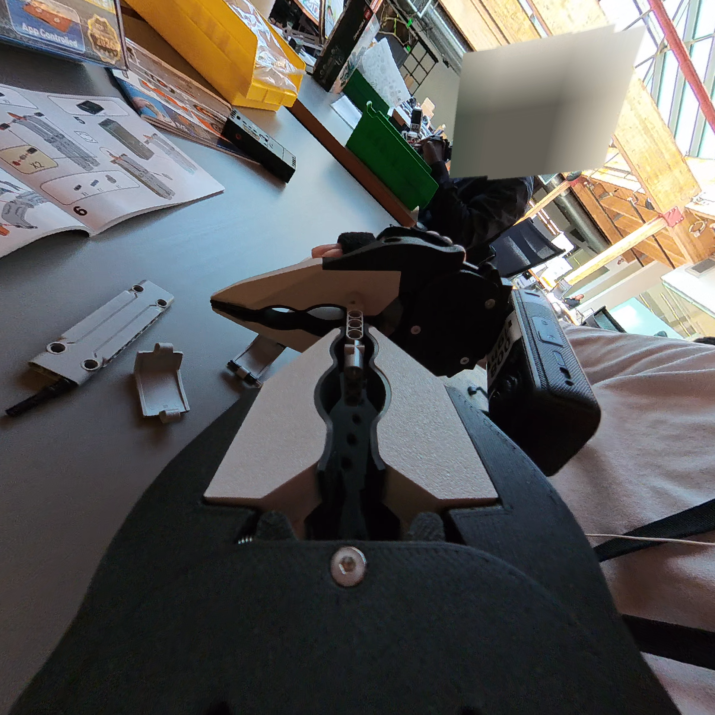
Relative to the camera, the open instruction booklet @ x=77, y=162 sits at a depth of 22.6 centimeters.
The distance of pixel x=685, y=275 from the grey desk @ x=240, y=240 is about 722.1 centimeters.
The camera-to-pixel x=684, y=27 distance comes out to 430.0 centimeters.
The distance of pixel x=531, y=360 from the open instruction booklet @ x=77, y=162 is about 33.5 centimeters.
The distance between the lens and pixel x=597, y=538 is 21.3 centimeters.
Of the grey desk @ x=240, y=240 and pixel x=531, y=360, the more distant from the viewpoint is the grey desk @ x=240, y=240.
